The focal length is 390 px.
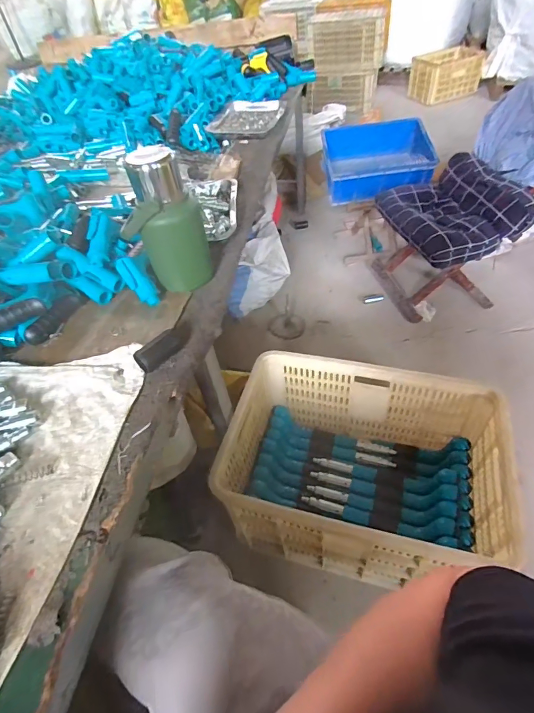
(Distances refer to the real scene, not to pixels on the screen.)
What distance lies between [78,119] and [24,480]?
4.055 feet

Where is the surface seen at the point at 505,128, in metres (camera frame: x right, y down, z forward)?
(0.731, -0.701, 1.186)

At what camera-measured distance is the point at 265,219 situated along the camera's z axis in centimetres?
177.1

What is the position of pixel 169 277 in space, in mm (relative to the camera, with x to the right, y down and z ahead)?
(-160, -131, 647)

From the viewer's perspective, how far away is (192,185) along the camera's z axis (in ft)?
2.681

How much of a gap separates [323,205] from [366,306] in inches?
34.86

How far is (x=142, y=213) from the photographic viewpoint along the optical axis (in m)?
0.558

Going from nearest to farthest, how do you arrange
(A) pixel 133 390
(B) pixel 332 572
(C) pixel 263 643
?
1. (C) pixel 263 643
2. (A) pixel 133 390
3. (B) pixel 332 572

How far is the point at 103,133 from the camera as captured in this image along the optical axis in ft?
3.895

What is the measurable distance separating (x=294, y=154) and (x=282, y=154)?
0.204ft

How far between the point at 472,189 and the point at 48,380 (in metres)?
1.302

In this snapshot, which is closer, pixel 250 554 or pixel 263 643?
pixel 263 643

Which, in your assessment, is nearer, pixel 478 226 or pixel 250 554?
pixel 250 554

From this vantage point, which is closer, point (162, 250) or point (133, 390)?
point (133, 390)

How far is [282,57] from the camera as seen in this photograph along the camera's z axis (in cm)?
141.1

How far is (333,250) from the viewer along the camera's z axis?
1.679 meters

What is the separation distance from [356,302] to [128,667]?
1.262 meters

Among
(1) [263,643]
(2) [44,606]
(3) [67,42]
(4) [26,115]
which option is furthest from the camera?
(3) [67,42]

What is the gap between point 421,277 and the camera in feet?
5.207

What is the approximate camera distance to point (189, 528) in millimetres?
901

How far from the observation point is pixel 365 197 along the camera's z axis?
149.3 centimetres

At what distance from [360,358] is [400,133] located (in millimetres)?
985

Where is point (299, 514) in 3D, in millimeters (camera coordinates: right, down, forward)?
(61, 295, 728)
